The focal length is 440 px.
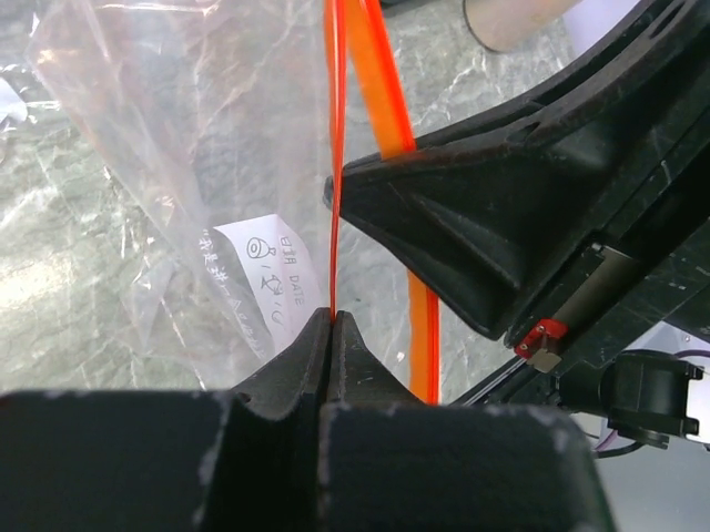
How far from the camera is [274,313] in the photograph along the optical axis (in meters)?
0.367

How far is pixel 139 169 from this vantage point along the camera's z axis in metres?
0.327

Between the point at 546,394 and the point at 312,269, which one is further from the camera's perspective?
the point at 546,394

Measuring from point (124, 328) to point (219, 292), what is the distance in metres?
0.072

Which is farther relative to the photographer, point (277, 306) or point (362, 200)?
point (277, 306)

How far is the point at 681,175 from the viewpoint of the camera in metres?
0.093

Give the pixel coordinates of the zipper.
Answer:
(337, 161)

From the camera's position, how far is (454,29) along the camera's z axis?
0.486 metres

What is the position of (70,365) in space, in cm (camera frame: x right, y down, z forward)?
(-19.6, 6.7, 29.8)

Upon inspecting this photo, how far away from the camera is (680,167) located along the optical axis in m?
0.086

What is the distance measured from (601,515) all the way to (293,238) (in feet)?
1.181

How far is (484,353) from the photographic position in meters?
0.471

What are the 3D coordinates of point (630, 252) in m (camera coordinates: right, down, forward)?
(0.066, -0.004, 0.102)

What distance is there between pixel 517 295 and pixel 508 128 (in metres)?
0.048

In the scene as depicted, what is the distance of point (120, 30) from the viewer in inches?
12.89

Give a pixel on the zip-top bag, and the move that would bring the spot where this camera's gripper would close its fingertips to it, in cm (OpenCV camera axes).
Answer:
[211,144], offset (-11.0, -11.9, 20.4)

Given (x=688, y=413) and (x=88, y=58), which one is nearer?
(x=88, y=58)

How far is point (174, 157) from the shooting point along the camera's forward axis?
0.339m

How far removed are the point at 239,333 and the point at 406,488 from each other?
33.9cm
